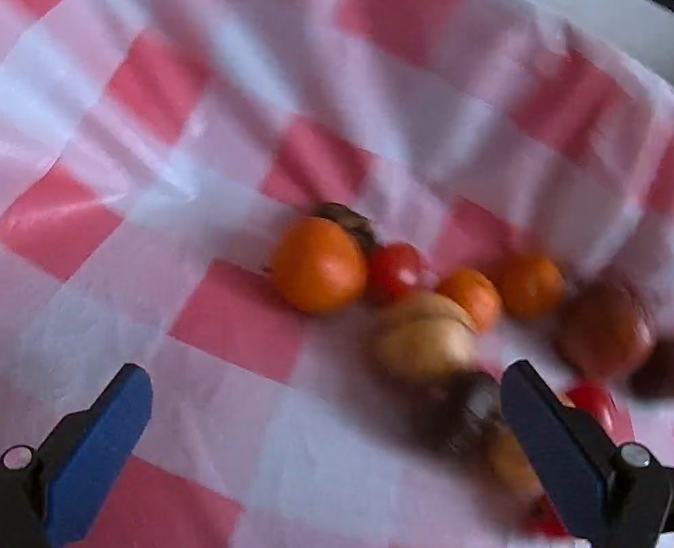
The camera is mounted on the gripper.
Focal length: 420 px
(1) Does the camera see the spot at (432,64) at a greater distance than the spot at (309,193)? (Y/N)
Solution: N
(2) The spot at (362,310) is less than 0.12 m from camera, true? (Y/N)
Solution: N
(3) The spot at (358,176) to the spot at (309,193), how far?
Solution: about 0.031 m
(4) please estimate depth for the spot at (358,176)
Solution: about 0.246 m
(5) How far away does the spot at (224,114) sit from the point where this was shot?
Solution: about 0.233 m
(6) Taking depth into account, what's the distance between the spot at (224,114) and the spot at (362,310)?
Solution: about 0.140 m
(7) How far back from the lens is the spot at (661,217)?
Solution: about 0.214 m
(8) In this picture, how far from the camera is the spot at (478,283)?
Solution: about 0.216 m
